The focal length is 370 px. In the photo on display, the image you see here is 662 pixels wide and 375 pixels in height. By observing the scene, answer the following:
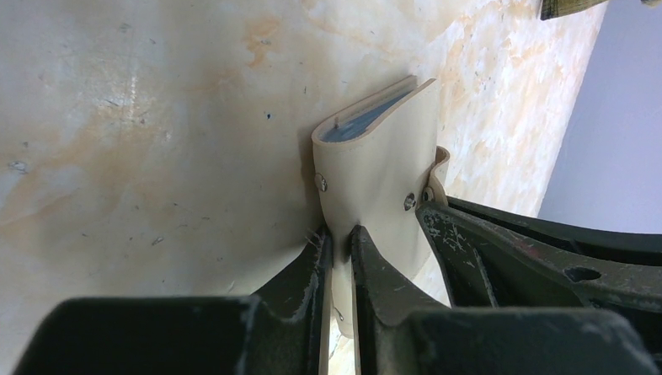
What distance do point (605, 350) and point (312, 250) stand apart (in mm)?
100

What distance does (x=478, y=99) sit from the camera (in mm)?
233

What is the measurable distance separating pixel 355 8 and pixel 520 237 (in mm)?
103

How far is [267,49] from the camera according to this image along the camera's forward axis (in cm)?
10.6

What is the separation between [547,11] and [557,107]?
0.189 metres

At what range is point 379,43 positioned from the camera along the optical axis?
14.2 centimetres

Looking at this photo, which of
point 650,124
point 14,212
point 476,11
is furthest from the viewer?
point 650,124

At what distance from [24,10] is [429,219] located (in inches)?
5.99

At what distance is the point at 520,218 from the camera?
147 mm

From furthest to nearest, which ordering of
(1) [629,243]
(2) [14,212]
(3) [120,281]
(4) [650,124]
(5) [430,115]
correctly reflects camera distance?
(4) [650,124], (5) [430,115], (1) [629,243], (3) [120,281], (2) [14,212]

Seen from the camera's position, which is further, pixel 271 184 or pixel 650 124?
pixel 650 124

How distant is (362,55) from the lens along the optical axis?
0.137m

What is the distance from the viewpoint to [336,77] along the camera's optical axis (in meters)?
0.131

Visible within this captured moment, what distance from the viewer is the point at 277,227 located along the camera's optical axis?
132 mm

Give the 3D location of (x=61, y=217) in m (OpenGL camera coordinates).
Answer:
(-0.060, -0.007, -0.081)

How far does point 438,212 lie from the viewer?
16.3cm

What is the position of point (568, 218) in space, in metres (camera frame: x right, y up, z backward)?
(0.371, -0.049, -0.553)

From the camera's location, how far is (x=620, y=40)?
467 millimetres

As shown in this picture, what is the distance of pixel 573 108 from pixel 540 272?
469 mm

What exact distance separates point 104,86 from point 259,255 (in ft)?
0.237

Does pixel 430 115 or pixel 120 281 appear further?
pixel 430 115

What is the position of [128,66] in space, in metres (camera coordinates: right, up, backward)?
(-0.045, 0.027, -0.082)

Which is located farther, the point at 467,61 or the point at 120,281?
the point at 467,61
